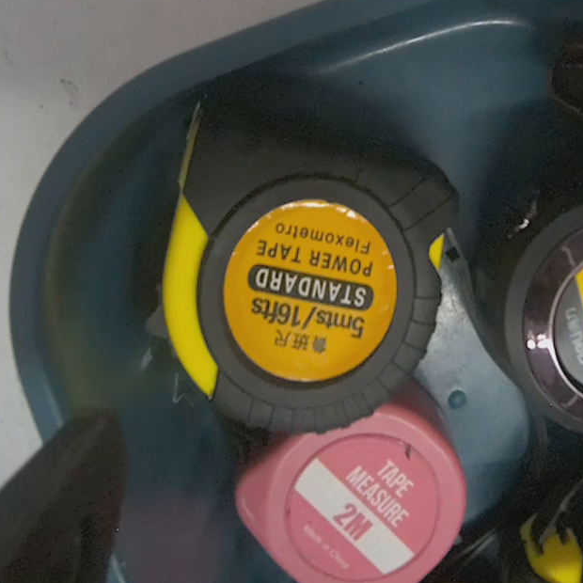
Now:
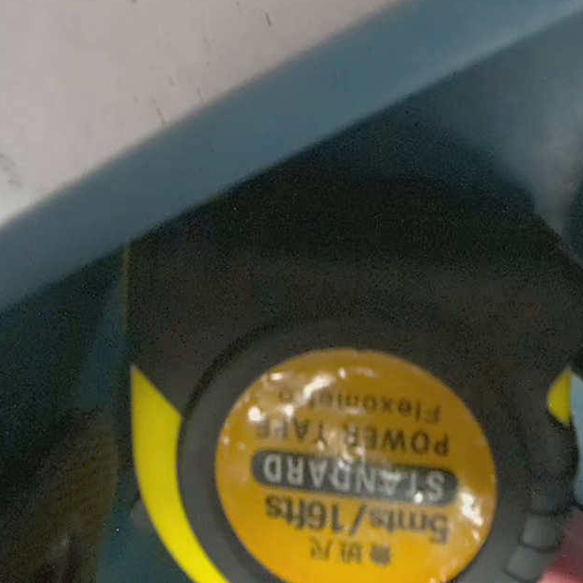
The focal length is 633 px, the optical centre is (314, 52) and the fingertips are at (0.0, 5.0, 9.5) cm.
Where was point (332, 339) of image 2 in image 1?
[313, 193]
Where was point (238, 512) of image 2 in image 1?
[233, 308]
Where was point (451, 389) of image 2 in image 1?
[378, 232]
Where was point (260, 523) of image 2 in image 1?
[246, 317]
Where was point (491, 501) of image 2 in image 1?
[390, 310]
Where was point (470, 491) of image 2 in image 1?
[379, 302]
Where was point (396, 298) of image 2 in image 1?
[352, 175]
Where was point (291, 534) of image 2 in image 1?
[265, 326]
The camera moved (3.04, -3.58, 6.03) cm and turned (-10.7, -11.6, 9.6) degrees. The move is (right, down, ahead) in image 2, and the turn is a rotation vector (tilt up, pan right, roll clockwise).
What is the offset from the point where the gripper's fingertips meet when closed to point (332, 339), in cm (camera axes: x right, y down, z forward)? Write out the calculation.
In image 1: (313, 193)
Lens distortion: small
Without the rotation = (313, 193) rotated by (10.7, 11.6, -9.6) degrees = (455, 62)
Shift in y = 62 - 339 = -277 px
Pixels from centre = 62 - 52 = 10 px
Depth = (focal length · move down - pixels from centre · move ahead) / shift = (633 · (-3.58) - 10 · 6.03) / (-277) = (-2266.14 - 60.3) / (-277) = -2326.44 / (-277) = 8.4 cm
Right of the camera ≈ 0.2 cm
Down from the camera ≈ 3.6 cm
From the fingertips = (right, down, depth) - fingertips = (0.2, 3.6, 8.4) - (0.0, 5.0, 9.5) = (0.2, -1.4, -1.1) cm
Would the fingertips close on that exact spot? no
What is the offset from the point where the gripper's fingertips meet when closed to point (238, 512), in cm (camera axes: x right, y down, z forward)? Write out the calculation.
In image 1: (233, 308)
Lens distortion: small
Without the rotation = (233, 308) rotated by (10.7, 11.6, -9.6) degrees = (394, 178)
Shift in y = 178 - 512 = -334 px
Pixels from centre = 178 - 52 = 126 px
Depth = (focal length · move down - pixels from centre · move ahead) / shift = (633 · (-3.58) - 126 · 6.03) / (-334) = (-2266.14 - 759.78) / (-334) = -3025.92 / (-334) = 9.1 cm
Right of the camera ≈ -1.1 cm
Down from the camera ≈ 6.2 cm
From the fingertips = (right, down, depth) - fingertips = (-1.1, 6.2, 9.1) - (0.0, 5.0, 9.5) = (-1.1, 1.2, -0.4) cm
Would the fingertips close on that exact spot? yes
